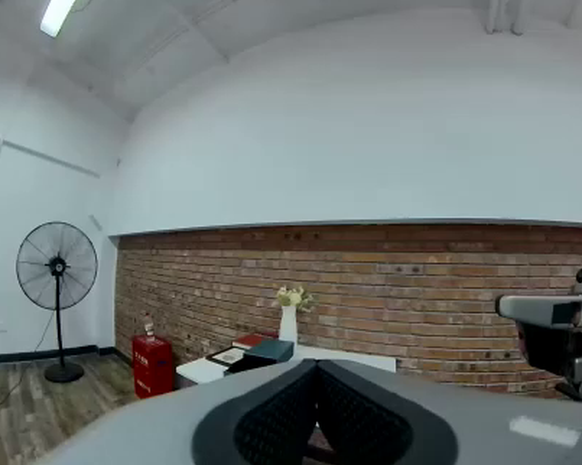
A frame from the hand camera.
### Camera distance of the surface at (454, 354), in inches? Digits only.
31

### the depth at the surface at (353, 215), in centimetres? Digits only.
101

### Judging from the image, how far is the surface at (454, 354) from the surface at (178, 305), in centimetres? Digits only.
191

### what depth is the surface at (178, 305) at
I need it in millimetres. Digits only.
1638

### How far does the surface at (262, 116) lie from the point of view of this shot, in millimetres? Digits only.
1428

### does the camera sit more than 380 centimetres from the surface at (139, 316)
no

